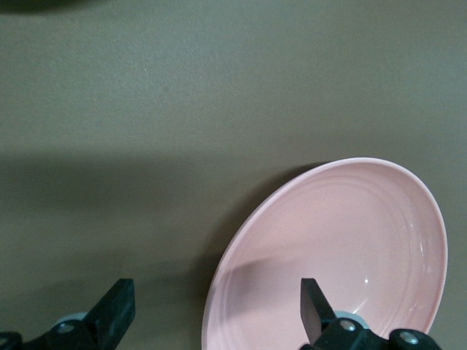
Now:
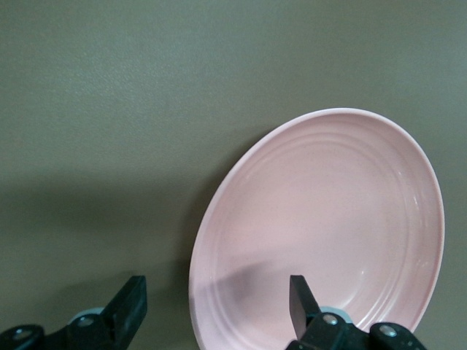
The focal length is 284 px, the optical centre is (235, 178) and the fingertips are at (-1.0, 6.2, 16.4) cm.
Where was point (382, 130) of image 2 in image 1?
[390, 173]
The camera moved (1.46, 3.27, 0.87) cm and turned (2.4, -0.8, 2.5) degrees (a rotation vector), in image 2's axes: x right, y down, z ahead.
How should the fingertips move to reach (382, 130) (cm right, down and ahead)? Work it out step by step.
Match in image 1: (390, 173)
Lens distortion: small
With the camera's turn undone = (390, 173) rotated by (-2.4, 0.8, -2.5) degrees = (395, 178)
Shift in y = 178 − 130 = 48 px
Pixels from centre = 178 − 178 = 0 px
Depth = (focal length × move down − pixels from centre × move ahead) ÷ shift = (284 × 3.27 − 0 × 0.87) ÷ 48 = (928.68 − 0) ÷ 48 = 928.68 ÷ 48 = 19.3 cm
Right of the camera = (x − centre x) × depth ÷ focal length = (382 − 235) × 19.3 ÷ 284 = 10.0 cm
Down from the camera = (y − centre y) × depth ÷ focal length = (130 − 178) × 19.3 ÷ 284 = -3.3 cm
Offset = (right, down, depth) − fingertips = (10.0, -3.3, 19.3) − (-1.0, 6.2, 16.4) = (11.0, -9.5, 2.9) cm
Would the fingertips close on that exact spot? no
